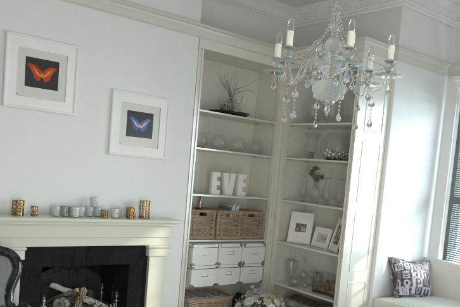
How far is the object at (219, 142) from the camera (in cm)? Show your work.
Endpoints: (208, 142), (227, 142)
True span ≈ 17.6 cm
Span in the image = 227 − 208 = 19 px
Focal length ≈ 560 px
Depth = focal length × true span / span in the image = 560 × 17.6 / 19 = 518.7 cm
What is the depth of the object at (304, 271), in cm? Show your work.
Endpoints: (306, 257), (302, 286)
True span ≈ 28.5 cm
Span in the image = √((306 − 302)² + (286 − 257)²) = 29 px
Depth = focal length × true span / span in the image = 560 × 28.5 / 29 = 550.3 cm
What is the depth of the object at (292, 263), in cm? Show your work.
Endpoints: (291, 251), (291, 278)
True span ≈ 26.8 cm
Span in the image = 278 − 251 = 27 px
Depth = focal length × true span / span in the image = 560 × 26.8 / 27 = 555.9 cm
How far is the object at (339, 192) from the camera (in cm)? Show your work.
Endpoints: (340, 178), (338, 205)
True span ≈ 23.8 cm
Span in the image = √((340 − 338)² + (205 − 178)²) = 27 px
Depth = focal length × true span / span in the image = 560 × 23.8 / 27 = 493.6 cm
